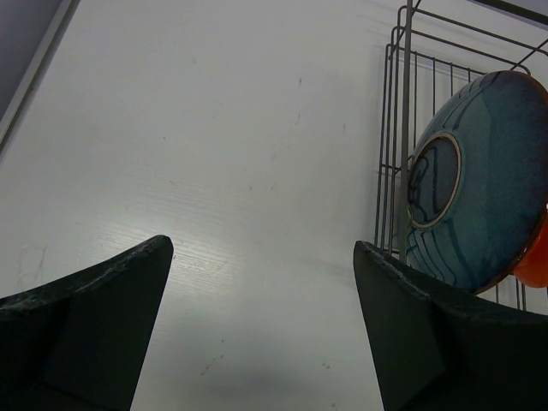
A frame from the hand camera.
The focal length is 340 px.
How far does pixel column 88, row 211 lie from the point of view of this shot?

35.9 centimeters.

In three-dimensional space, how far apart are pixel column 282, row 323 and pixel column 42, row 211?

28.2 centimeters.

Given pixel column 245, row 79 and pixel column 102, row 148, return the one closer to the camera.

Pixel column 102, row 148.

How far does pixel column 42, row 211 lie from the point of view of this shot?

35.0 centimeters.

